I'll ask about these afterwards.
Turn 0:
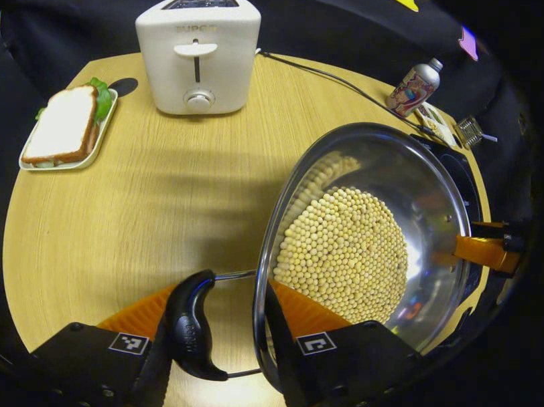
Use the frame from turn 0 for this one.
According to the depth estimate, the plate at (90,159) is 151 millimetres from the camera.
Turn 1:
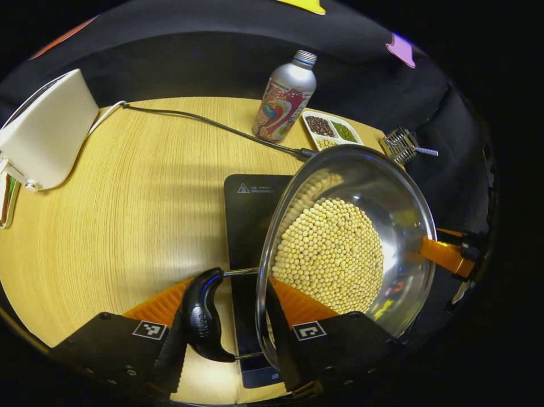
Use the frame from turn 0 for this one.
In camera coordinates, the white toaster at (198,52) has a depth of 123 millimetres.
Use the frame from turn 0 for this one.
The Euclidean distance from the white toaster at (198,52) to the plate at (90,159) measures 155 millimetres.
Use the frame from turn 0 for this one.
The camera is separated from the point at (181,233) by 167 millimetres.
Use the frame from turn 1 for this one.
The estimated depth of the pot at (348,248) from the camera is 200 millimetres.
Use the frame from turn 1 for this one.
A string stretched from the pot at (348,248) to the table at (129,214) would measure 269 millimetres.
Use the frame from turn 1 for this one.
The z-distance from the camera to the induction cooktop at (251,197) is 210 millimetres.
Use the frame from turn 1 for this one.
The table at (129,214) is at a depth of 166 millimetres.
